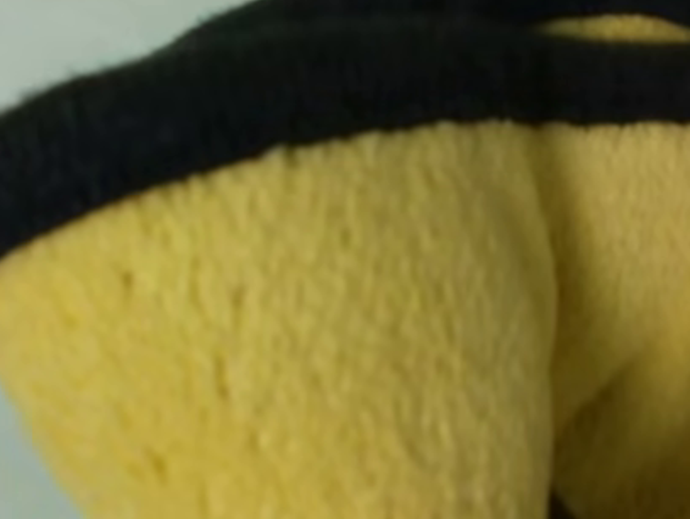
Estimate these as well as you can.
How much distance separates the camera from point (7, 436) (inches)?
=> 7.8 inches
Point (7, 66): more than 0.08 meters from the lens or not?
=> yes
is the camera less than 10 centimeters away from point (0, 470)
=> no
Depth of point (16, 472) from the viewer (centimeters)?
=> 20.0 centimeters
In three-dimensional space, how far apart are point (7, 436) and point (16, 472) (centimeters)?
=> 0.8 centimeters
